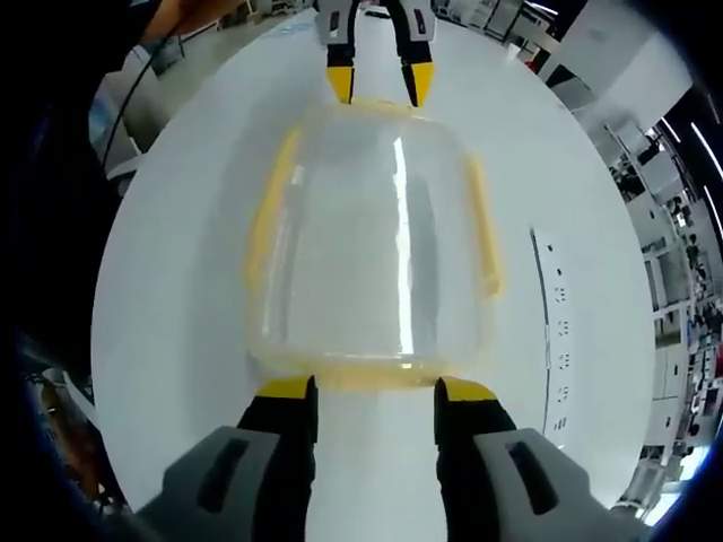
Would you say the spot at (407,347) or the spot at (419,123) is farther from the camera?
The spot at (419,123)
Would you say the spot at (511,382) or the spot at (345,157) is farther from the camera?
The spot at (345,157)
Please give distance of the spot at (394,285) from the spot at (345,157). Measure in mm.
Approx. 153 mm
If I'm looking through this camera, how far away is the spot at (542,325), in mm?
Approx. 222 mm
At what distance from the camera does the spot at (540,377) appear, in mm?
Approx. 203 mm
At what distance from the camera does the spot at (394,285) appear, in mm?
Approx. 208 mm
